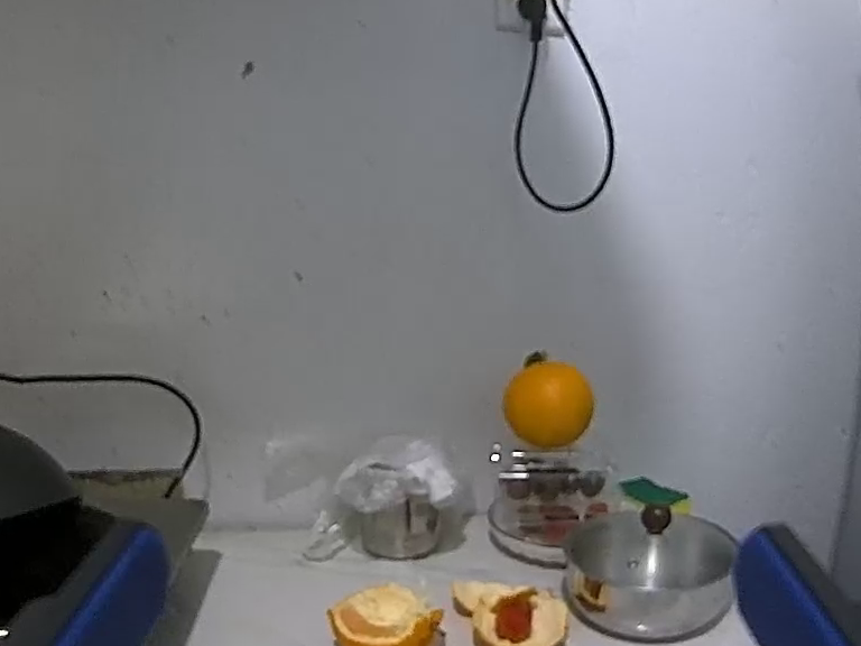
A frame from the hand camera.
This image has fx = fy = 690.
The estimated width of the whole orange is 8.9 cm.
